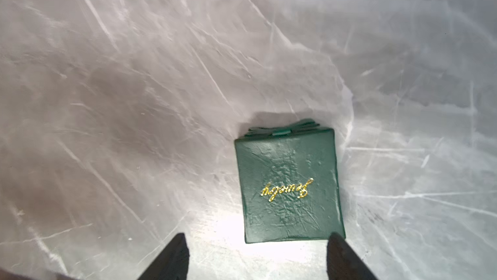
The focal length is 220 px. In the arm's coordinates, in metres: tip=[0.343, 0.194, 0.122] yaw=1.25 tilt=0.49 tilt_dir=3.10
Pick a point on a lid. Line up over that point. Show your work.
Lid: at (289, 190)
Spot straight below the gripper: (274, 183)
Offset right in the picture ≈ 0.013 m
Offset up in the picture ≈ -0.004 m
Picture right, in the arm's axes = (cos(yaw), sin(yaw)) = (cos(1.25), sin(1.25)) = (0.315, 0.949)
Picture up, in the arm's axes = (-sin(yaw), cos(yaw)) = (-0.949, 0.315)
Move = offset right × picture right + offset up × picture up = 0.013 × (0.315, 0.949) + (-0.004) × (-0.949, 0.315) = (0.008, 0.011) m
New position = tip + move = (0.343, 0.194) + (0.008, 0.011) = (0.351, 0.205) m
Length of the move = √(0.008² + 0.011²) = 0.014 m
Lined up before moving (within 0.02 m)? 0.014 < 0.02, so yes
